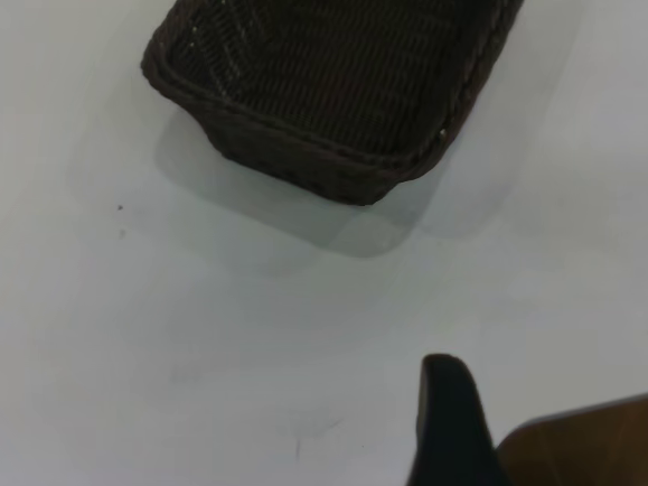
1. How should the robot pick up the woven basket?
Grip it by the rim and lift it gently.
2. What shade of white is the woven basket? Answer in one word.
Brown
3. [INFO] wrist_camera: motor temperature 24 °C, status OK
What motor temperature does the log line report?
24 °C
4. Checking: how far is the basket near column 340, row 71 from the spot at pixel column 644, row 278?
25.9 centimeters
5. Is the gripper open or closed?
Can't tell from this view
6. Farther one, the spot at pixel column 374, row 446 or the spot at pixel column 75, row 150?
The spot at pixel column 75, row 150
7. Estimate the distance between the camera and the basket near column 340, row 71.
52.3 centimeters
